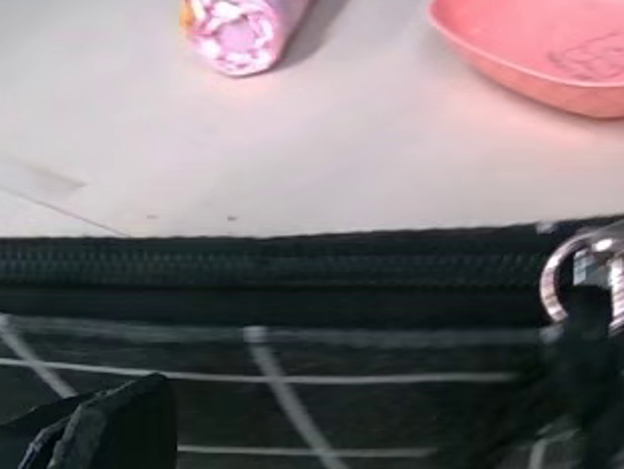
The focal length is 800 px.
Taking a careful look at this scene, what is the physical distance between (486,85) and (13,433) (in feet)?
1.081

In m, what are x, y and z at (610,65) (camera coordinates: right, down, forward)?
(0.130, -0.073, 0.345)

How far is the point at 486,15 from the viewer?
0.382 meters

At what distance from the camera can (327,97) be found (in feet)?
1.312

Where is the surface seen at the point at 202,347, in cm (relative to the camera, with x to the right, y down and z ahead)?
(-1.4, 1.5, 10.4)

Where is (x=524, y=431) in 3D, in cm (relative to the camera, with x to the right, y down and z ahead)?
(3.2, 2.9, 11.5)

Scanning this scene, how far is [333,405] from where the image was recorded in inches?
4.76

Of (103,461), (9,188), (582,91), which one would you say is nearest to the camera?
(103,461)

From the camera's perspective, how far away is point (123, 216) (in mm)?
358

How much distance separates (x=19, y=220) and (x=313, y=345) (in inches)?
12.27

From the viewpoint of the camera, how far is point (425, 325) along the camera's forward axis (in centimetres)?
9.4

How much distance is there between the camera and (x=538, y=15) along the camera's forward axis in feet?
1.248

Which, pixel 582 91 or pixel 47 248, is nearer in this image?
pixel 47 248

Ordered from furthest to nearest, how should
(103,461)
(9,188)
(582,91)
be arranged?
(9,188)
(582,91)
(103,461)

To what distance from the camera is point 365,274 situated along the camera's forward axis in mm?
93

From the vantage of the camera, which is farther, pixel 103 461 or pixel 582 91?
pixel 582 91

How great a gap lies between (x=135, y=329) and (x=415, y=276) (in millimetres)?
36

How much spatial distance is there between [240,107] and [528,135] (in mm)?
152

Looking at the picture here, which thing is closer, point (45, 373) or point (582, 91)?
point (45, 373)

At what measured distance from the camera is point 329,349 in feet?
0.334

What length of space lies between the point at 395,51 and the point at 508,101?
0.275ft

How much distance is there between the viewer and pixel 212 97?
431 millimetres
